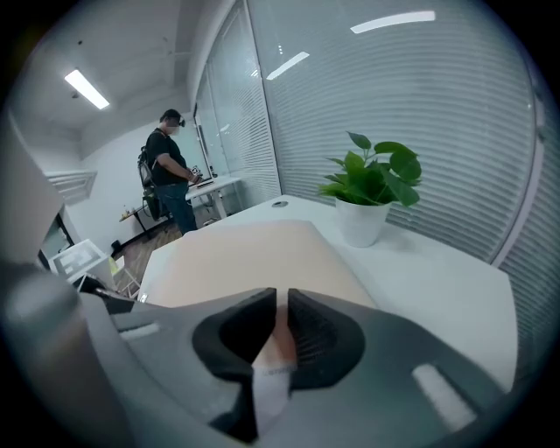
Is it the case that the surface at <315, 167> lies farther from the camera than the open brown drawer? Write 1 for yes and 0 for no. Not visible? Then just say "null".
null
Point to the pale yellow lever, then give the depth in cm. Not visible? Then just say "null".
null
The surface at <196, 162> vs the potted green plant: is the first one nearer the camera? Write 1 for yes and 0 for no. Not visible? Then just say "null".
0
